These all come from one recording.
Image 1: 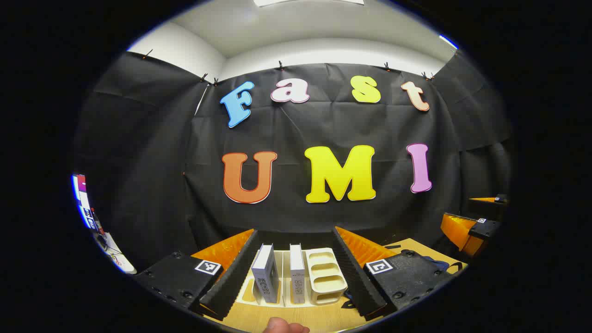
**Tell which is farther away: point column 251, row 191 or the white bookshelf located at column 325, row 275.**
point column 251, row 191

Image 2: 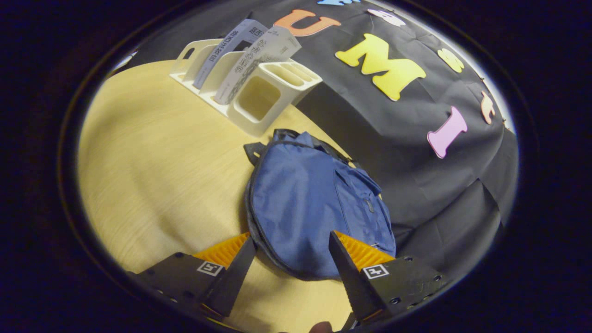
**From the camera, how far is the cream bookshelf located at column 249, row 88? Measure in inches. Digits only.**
9.5

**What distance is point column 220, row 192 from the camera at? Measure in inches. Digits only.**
7.6

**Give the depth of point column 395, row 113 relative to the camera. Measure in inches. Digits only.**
20.3

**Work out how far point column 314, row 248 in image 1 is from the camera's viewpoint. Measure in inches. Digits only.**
24.2

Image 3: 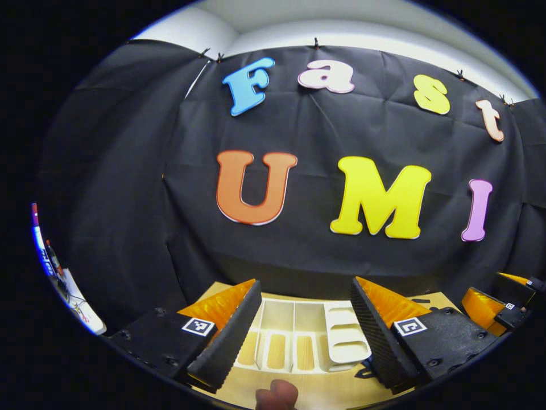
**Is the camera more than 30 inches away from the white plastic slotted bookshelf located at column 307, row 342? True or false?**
False.

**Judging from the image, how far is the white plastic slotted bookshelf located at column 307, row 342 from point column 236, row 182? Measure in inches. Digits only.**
24.2

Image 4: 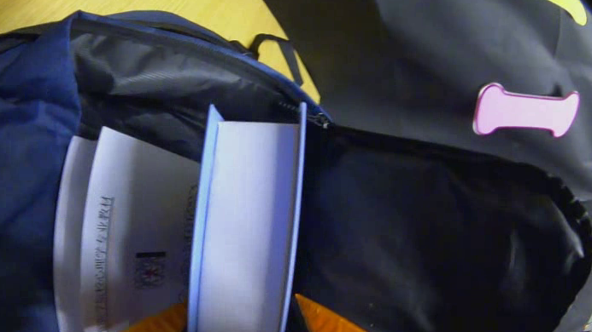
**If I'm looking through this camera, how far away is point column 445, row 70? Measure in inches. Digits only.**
16.1

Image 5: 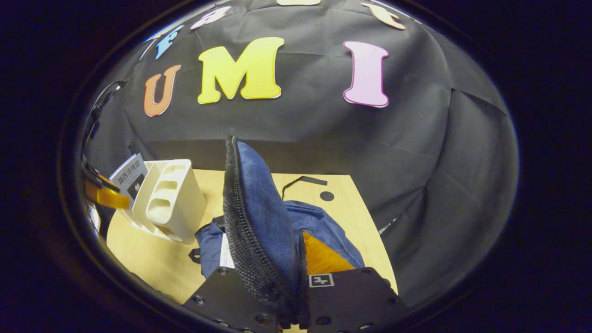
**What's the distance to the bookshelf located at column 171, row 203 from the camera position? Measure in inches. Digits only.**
11.3

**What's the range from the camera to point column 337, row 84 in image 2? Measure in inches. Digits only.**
21.8

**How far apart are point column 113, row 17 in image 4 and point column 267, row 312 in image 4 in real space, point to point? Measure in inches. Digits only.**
8.8

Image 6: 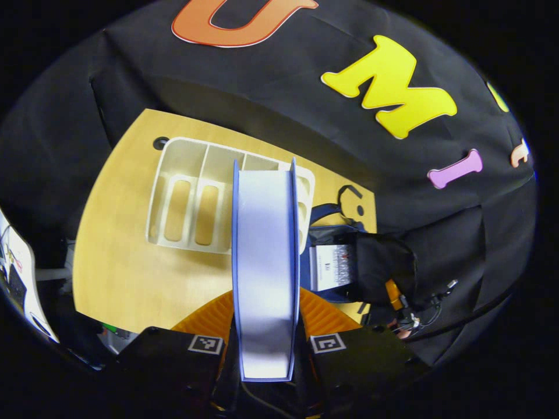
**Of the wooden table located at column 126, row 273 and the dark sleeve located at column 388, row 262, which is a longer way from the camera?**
dark sleeve

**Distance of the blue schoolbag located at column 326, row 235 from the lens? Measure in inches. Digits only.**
22.8

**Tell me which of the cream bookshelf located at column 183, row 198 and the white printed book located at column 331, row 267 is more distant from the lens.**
white printed book

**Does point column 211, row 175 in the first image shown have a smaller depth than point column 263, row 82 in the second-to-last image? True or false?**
False.

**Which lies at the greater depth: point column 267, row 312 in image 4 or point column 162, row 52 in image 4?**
point column 162, row 52 in image 4

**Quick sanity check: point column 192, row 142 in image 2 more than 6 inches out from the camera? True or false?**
True.

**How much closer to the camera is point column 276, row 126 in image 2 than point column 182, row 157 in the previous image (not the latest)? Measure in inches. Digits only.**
7.6

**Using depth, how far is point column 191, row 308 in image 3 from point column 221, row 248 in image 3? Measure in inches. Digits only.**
23.9

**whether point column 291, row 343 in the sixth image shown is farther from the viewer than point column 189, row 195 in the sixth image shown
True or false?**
False.

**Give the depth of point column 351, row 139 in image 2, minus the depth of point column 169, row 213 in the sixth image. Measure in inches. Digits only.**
10.5

